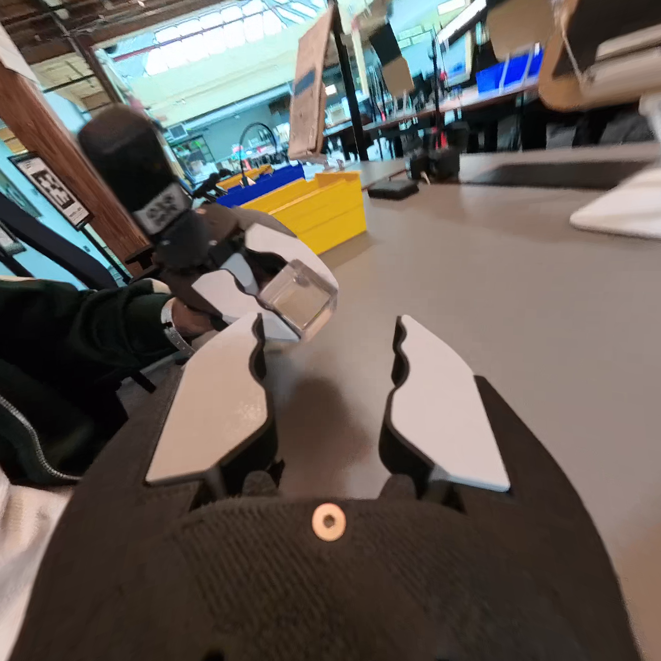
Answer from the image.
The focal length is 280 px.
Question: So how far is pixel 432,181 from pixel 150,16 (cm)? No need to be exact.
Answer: 613 cm

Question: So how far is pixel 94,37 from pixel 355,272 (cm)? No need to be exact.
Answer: 637 cm

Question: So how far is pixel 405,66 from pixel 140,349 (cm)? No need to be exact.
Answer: 284 cm

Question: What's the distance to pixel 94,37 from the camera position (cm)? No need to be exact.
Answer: 394 cm

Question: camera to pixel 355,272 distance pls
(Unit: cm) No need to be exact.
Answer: 42 cm

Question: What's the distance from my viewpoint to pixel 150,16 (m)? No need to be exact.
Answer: 4.04 m

